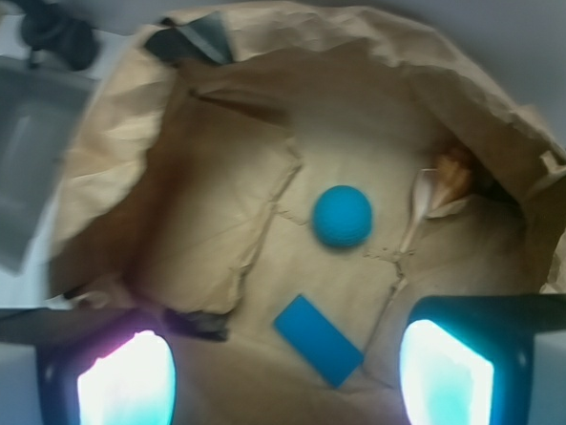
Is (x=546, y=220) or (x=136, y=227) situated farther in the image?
(x=136, y=227)

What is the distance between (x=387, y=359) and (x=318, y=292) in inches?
2.56

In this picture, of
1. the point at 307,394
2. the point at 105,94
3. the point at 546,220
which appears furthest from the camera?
the point at 307,394

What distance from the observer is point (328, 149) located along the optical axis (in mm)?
235

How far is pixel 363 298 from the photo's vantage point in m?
0.224

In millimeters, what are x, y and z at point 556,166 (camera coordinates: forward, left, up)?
(128, -117, 20)

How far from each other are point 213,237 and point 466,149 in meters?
0.180

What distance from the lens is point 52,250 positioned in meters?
0.109

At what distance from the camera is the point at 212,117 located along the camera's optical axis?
0.238 metres

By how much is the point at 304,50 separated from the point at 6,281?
0.305 metres

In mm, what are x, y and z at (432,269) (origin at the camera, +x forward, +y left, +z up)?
(220, -105, -40)

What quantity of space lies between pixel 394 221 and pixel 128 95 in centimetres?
18.6

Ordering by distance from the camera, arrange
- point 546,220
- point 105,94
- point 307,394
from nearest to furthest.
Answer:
point 105,94, point 546,220, point 307,394

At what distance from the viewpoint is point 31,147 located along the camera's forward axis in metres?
0.331

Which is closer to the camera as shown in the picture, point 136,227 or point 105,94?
point 105,94

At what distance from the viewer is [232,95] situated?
9.22 inches

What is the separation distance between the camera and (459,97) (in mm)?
151

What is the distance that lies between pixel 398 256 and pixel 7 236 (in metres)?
0.368

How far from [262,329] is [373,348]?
0.078 meters

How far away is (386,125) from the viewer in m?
0.225

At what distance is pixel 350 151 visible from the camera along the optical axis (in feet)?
0.769

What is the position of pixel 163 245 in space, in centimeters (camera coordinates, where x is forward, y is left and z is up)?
(22.7, 8.8, -2.4)

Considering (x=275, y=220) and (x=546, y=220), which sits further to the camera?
(x=275, y=220)
